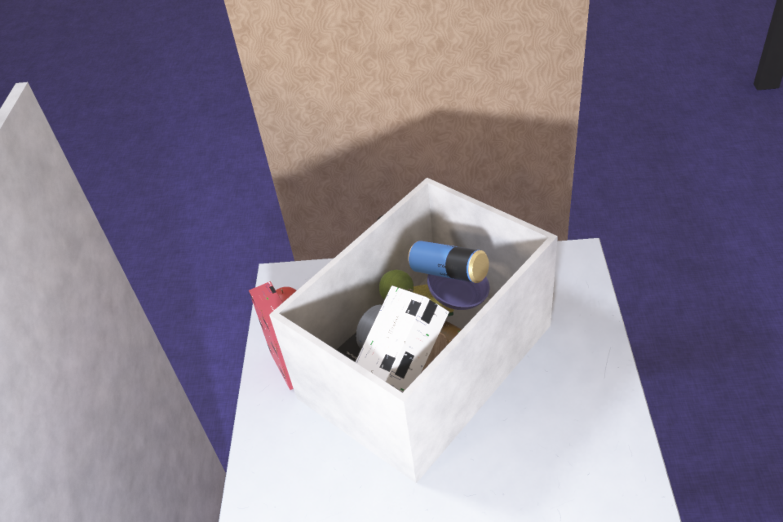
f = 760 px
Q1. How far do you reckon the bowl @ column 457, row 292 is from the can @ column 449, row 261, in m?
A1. They're about 0.11 meters apart.

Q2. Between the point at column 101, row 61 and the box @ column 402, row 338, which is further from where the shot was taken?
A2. The farther one is the point at column 101, row 61.

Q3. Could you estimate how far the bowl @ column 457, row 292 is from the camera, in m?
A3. About 1.31 meters.

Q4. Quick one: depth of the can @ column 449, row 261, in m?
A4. 1.22 meters from the camera.

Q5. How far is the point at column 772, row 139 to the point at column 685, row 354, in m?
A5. They're about 1.21 meters apart.

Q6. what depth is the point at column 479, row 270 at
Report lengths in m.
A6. I'd say 1.21 meters.

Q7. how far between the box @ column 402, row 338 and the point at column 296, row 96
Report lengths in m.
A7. roughly 0.73 meters

